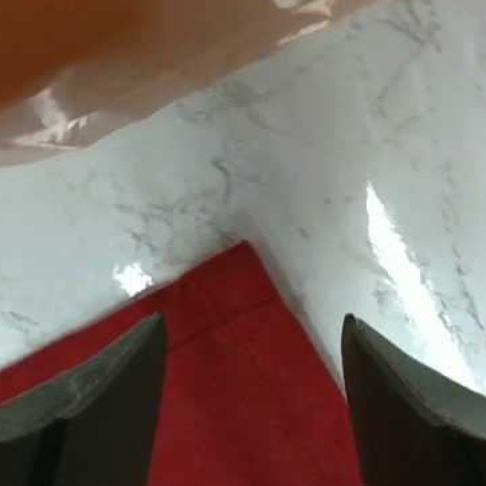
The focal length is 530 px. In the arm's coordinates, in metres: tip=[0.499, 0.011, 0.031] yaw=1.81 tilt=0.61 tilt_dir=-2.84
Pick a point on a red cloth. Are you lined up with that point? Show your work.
Red cloth: at (254, 481)
Where the gripper would land if lowered straight down: (253, 292)
Error right in the image ≈ -0.001 m
Error up in the image ≈ -0.075 m
Image right, in the arm's axes = (cos(yaw), sin(yaw)) = (cos(1.81), sin(1.81)) = (-0.237, 0.972)
Image up, in the arm's axes = (-sin(yaw), cos(yaw)) = (-0.972, -0.237)
Move = error right × image right + error up × image up = -0.001 × (-0.237, 0.972) + (-0.075) × (-0.972, -0.237) = (0.073, 0.017) m
Target = tip + move = (0.499, 0.011) + (0.073, 0.017) = (0.572, 0.028) m
Distance to move = √(0.073² + 0.017²) = 0.075 m
Lined up (within 0.02 m)? 0.075 ≥ 0.02, so no
